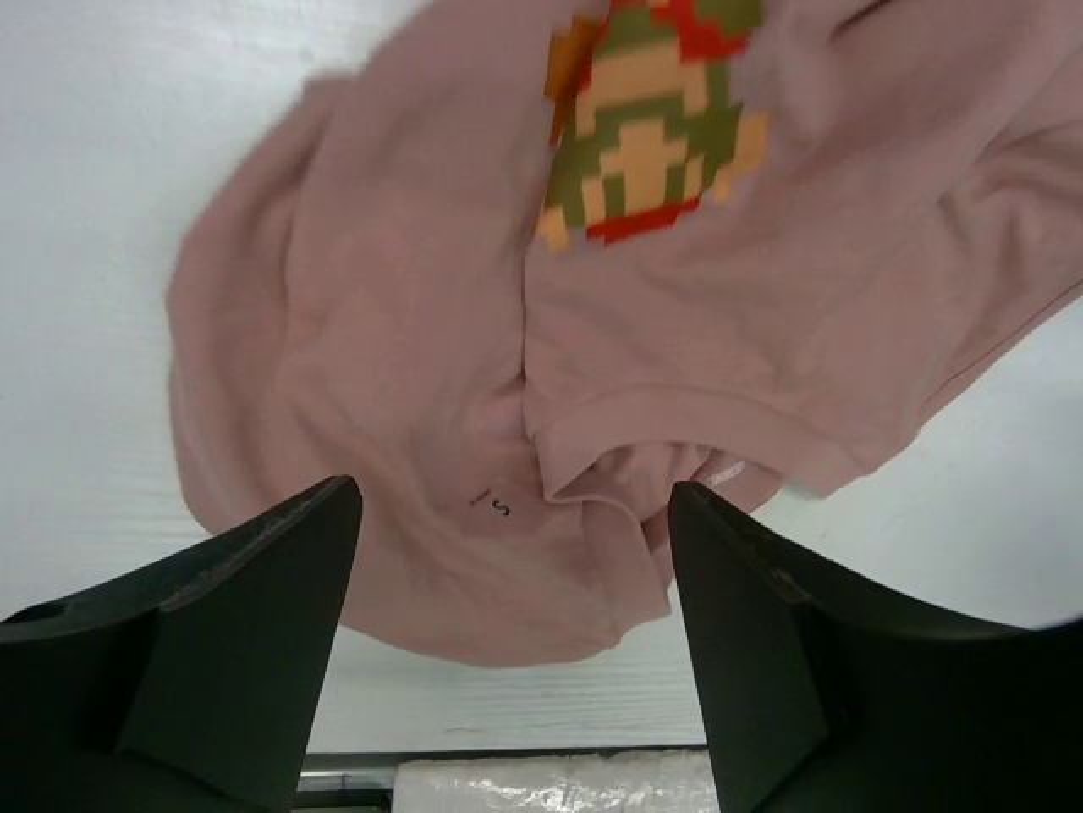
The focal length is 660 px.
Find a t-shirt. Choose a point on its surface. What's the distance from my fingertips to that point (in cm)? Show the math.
Where the fingertips would meet: pixel (510, 492), depth ≈ 14.9 cm
T-shirt: pixel (388, 305), depth ≈ 20.7 cm
Ahead = object depth - fingertip depth = 20.7 - 14.9 = 5.8 cm
Right of the fingertips ≈ -4.0 cm
Down from the fingertips ≈ -5.2 cm
Total distance = sqrt(ahead^2 + right^2 + down^2) = sqrt(5.8^2 + (-4.0)^2 + (-5.2)^2) = 8.8 cm
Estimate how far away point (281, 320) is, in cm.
21.3
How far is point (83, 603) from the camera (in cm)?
7.9
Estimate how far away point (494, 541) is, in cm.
24.3
